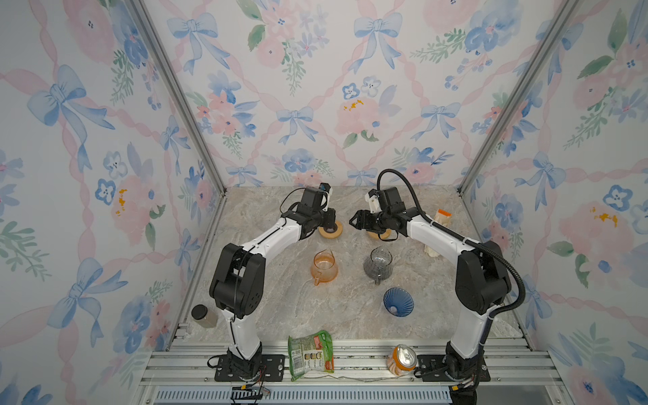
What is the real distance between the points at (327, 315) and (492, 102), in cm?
98.0
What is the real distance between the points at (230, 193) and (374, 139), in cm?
72.0
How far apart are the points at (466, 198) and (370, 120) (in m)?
0.66
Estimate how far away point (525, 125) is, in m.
0.89
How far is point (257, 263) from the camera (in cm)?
49.4
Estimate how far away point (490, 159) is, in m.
1.08
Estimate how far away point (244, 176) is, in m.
1.21
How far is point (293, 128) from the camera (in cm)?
101.9
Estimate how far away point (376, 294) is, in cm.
90.4
